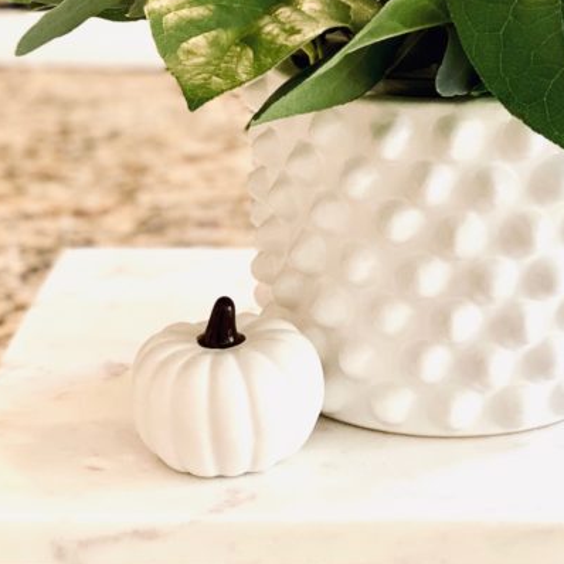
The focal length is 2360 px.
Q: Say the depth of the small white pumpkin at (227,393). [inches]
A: ~32 inches
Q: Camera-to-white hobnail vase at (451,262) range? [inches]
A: ~33 inches
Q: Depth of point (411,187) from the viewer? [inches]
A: ~33 inches
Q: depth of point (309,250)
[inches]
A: ~34 inches
